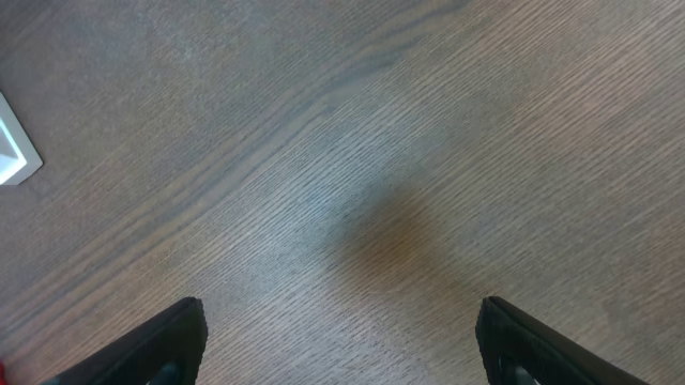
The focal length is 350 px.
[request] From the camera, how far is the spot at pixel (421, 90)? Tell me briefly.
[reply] Close to 197 mm.
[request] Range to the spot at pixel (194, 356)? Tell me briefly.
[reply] 88 mm.
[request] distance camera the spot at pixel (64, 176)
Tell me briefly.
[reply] Depth: 228 mm.
